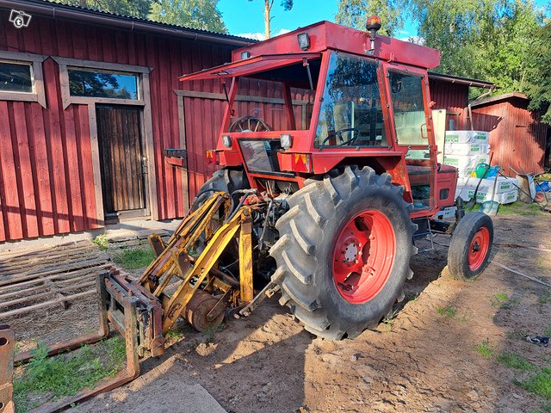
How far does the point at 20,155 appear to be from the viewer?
5.85 meters

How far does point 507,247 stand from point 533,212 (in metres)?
4.36

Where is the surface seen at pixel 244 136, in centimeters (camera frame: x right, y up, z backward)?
(-32, 70, -386)

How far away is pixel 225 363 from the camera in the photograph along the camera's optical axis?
2.98 metres

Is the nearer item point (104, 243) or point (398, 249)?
point (398, 249)

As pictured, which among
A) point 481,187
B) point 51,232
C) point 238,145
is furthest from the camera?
point 481,187

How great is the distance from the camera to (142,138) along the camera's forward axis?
6.94 meters

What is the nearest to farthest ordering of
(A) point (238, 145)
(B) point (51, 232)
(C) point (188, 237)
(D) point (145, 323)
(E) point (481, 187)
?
(D) point (145, 323), (C) point (188, 237), (A) point (238, 145), (B) point (51, 232), (E) point (481, 187)

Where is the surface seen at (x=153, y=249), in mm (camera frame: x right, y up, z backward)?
(-1175, -419, -3709)

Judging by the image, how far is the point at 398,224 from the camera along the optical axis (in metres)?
3.55

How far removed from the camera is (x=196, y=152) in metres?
7.55

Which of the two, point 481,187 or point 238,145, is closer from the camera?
point 238,145

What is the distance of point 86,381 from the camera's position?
272 centimetres

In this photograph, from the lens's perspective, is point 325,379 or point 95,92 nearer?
point 325,379

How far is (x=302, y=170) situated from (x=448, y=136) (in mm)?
9511

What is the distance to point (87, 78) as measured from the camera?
6.31 m

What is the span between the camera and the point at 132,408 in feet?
7.92

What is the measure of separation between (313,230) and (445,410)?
1.46 metres

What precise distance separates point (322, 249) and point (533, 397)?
68.1 inches

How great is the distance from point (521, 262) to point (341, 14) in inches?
858

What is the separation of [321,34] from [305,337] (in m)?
2.56

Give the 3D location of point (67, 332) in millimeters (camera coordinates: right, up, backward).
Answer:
(-1897, -1151, -3510)

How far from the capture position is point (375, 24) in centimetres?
335
